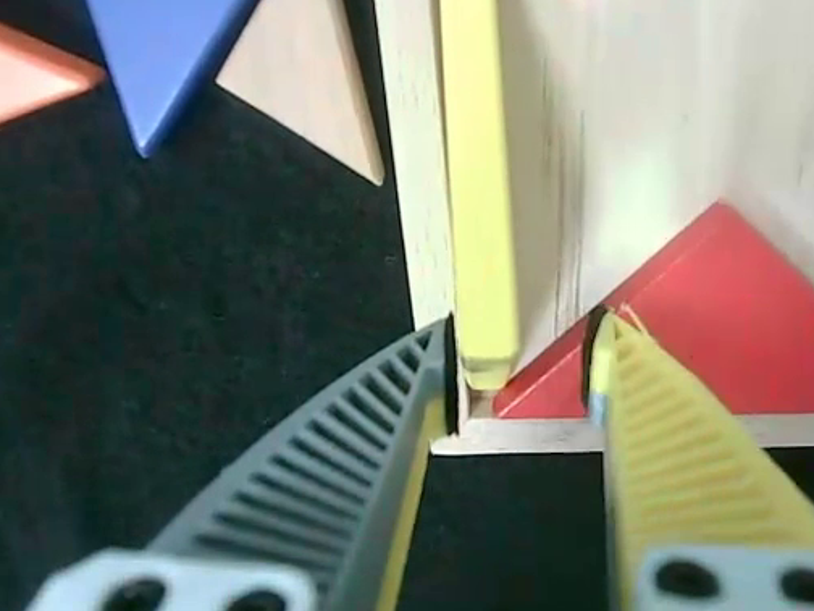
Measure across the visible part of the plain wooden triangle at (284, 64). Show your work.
Real size ≈ 2.5 cm
Edges: (216, 81), (353, 47)
Apparent size = √((353 - 216)² + (81 - 47)²) = 141 px
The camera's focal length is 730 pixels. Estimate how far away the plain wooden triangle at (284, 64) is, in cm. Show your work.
Distance from the camera = focal length · real size / apparent size = 730 · 2.5 / 141 = 12.9 cm
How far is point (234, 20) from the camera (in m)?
0.125
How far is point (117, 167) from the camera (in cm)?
14.4
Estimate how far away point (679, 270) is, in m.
0.141
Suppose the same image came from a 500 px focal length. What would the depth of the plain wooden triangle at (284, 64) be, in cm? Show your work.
Distance from the camera = focal length · real size / apparent size = 500 · 2.5 / 141 = 8.9 cm
